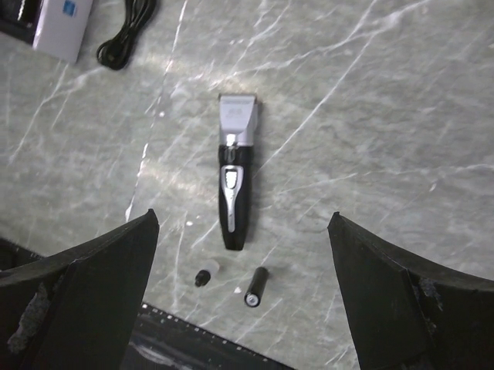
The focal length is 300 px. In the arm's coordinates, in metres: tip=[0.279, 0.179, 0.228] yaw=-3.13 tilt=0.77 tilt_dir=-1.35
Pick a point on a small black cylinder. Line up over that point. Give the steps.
Small black cylinder: at (252, 296)
Spot straight below the gripper: (286, 177)
Error right in the picture ≈ -0.027 m
Error up in the picture ≈ -0.121 m
Picture right, in the arm's axes = (cos(yaw), sin(yaw)) = (cos(-3.13), sin(-3.13)) = (-1.000, -0.012)
Picture up, in the arm's axes = (-sin(yaw), cos(yaw)) = (0.012, -1.000)
Move = error right × picture right + error up × picture up = -0.027 × (-1.000, -0.012) + (-0.121) × (0.012, -1.000) = (0.026, 0.121) m
New position = tip + move = (0.279, 0.179) + (0.026, 0.121) = (0.305, 0.300) m
Length of the move = √(0.026² + 0.121²) = 0.124 m
Lined up already (within 0.02 m)? 0.124 ≥ 0.02, so no
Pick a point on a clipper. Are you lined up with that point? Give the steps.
Clipper: at (239, 112)
Spot straight below the gripper: (286, 177)
Error right in the picture ≈ -0.049 m
Error up in the picture ≈ 0.074 m
Picture right, in the arm's axes = (cos(yaw), sin(yaw)) = (cos(-3.13), sin(-3.13)) = (-1.000, -0.012)
Picture up, in the arm's axes = (-sin(yaw), cos(yaw)) = (0.012, -1.000)
Move = error right × picture right + error up × picture up = -0.049 × (-1.000, -0.012) + 0.074 × (0.012, -1.000) = (0.050, -0.073) m
New position = tip + move = (0.279, 0.179) + (0.050, -0.073) = (0.329, 0.106) m
Length of the move = √(0.050² + (-0.073)²) = 0.088 m
Lined up (within 0.02 m)? 0.088 ≥ 0.02, so no
